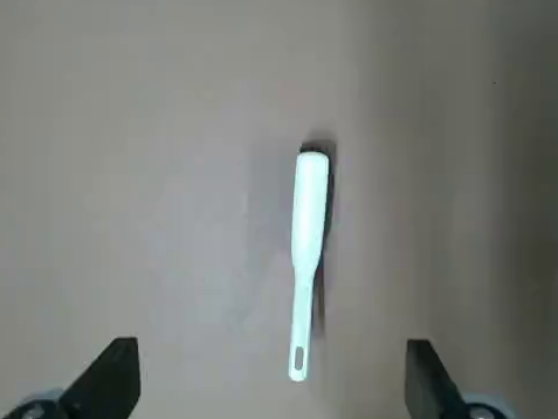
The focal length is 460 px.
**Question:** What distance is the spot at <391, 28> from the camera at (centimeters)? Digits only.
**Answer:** 54.5

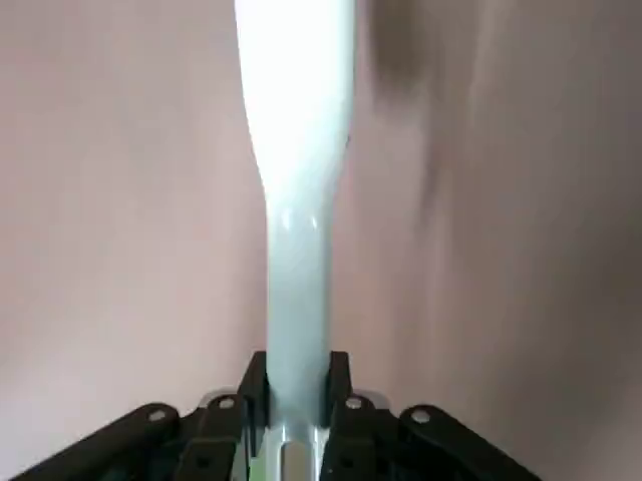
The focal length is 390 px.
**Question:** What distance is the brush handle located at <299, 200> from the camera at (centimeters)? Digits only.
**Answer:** 13.9

